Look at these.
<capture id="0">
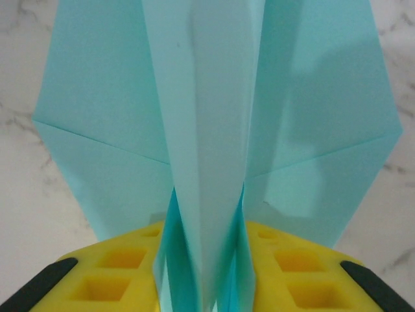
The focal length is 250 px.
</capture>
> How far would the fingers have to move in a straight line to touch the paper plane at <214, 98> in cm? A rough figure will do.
5 centimeters
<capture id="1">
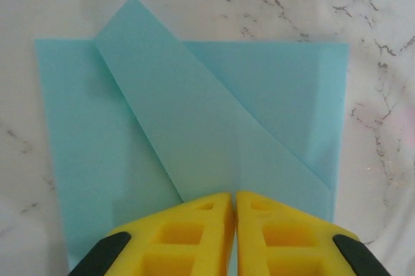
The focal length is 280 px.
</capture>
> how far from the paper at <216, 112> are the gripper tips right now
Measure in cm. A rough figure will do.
3 centimeters
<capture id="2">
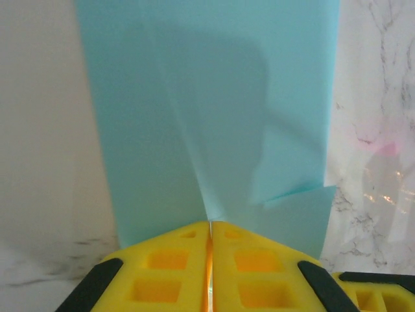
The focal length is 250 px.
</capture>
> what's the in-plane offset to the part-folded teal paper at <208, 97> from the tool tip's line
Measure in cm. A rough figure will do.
0 centimeters to the left, 5 centimeters up
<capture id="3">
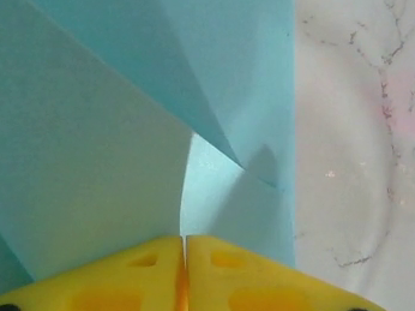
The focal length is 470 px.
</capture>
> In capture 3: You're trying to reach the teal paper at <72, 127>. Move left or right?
Left
